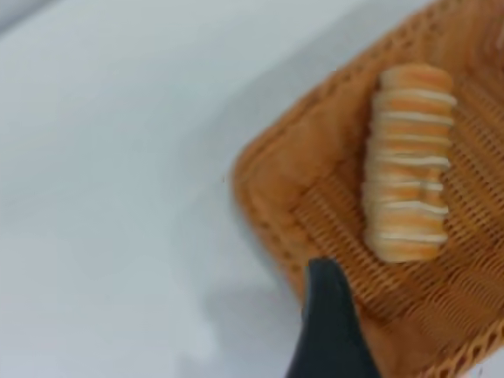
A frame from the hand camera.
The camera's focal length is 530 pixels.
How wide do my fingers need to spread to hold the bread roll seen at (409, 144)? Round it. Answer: about 0.06 meters
